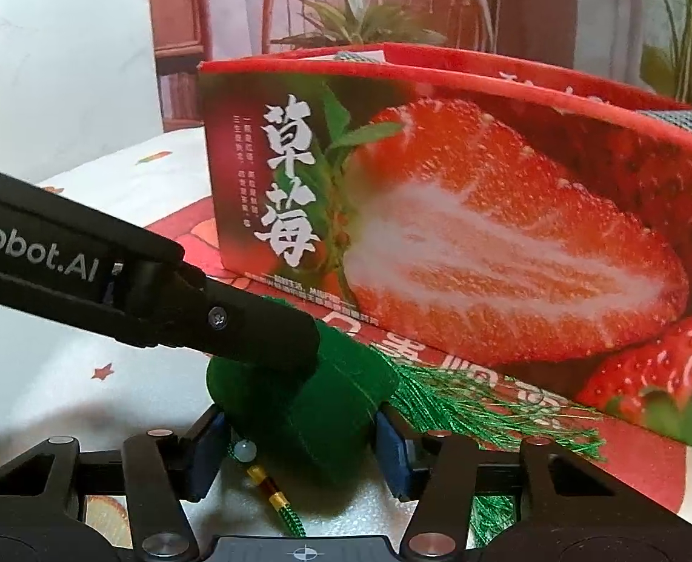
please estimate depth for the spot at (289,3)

By my estimate, the spot at (289,3) is 647 millimetres from the camera.

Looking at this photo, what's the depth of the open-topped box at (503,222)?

The distance between the lens and the open-topped box at (503,222) is 166 millimetres.

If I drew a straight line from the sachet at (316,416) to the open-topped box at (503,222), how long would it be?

The distance from the sachet at (316,416) to the open-topped box at (503,222) is 102 millimetres.

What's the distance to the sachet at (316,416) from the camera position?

The sachet at (316,416) lies at roughly 121 millimetres from the camera.

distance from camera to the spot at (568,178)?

The spot at (568,178) lies at roughly 145 millimetres from the camera.

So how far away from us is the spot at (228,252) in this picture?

The range from the camera to the spot at (228,252) is 263 millimetres.

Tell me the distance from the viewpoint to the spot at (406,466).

The camera sees the spot at (406,466) at a depth of 98 millimetres.

